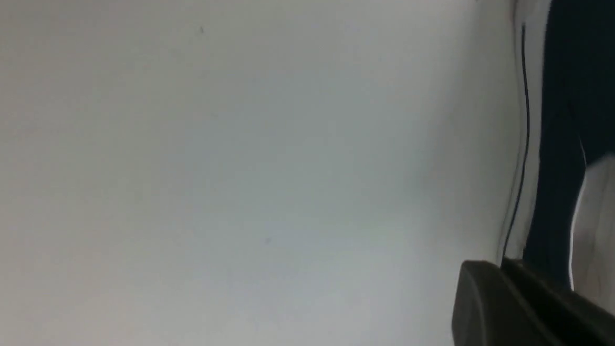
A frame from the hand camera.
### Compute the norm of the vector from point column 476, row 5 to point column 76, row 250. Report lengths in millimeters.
~294mm

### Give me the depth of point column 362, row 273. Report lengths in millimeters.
~328mm

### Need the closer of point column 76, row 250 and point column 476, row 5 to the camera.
point column 76, row 250

